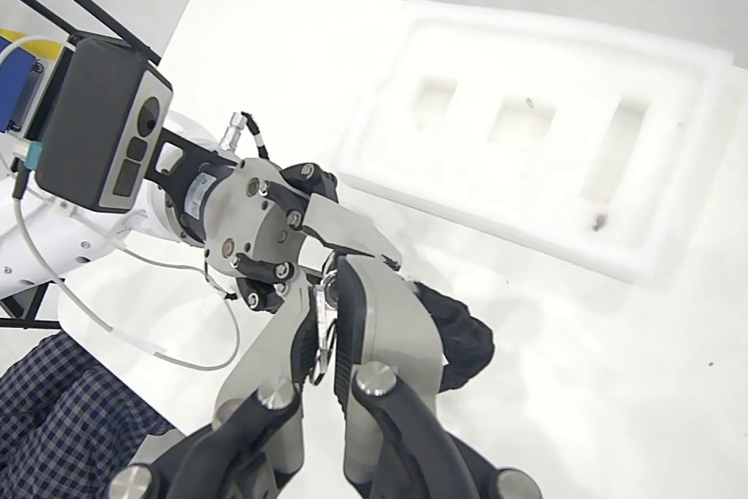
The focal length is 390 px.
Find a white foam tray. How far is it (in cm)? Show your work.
Pixel: (557, 136)
Endpoints: (383, 65), (691, 171)
Apparent size = √((691 - 383)² + (171 - 65)²) = 326 px
Physical size ≈ 30.4 cm
Distance = focal length × physical size / apparent size = 390 × 30.4 / 326 = 36.4 cm
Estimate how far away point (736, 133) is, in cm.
31.5
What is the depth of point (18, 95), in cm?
165.0
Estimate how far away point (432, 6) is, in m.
0.401
